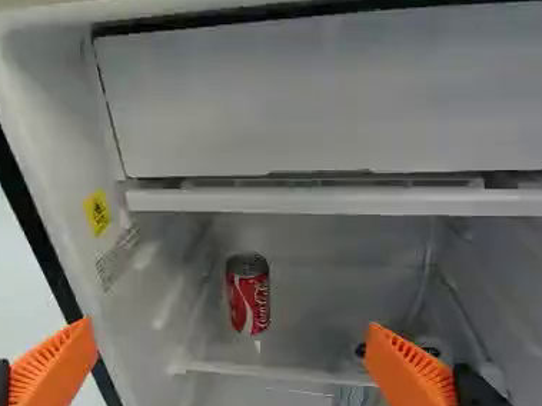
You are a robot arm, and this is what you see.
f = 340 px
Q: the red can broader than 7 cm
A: Nope
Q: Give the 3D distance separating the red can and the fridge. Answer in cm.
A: 27.8 cm
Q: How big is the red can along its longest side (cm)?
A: 11.0 cm
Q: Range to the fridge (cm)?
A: 23.1 cm
